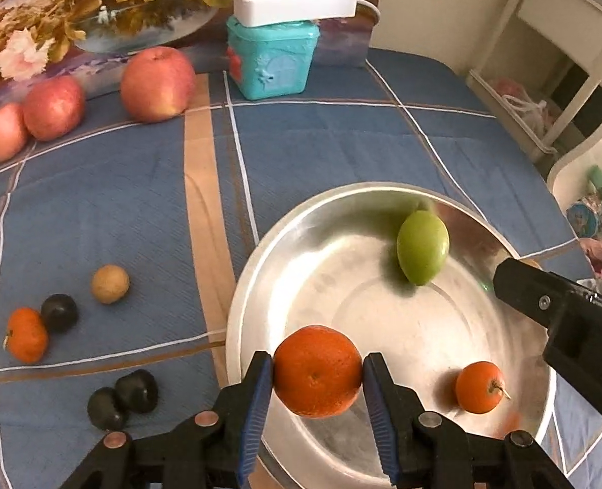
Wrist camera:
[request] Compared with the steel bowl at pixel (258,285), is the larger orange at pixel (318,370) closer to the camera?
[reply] Yes.
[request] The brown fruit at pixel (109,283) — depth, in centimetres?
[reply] Approx. 16.6 centimetres.
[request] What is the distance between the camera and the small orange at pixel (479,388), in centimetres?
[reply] Approx. 15.5 centimetres.
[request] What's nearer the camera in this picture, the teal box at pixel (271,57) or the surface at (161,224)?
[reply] The surface at (161,224).
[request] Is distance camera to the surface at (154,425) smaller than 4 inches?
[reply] No.
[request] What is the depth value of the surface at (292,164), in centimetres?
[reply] Approx. 24.8 centimetres.
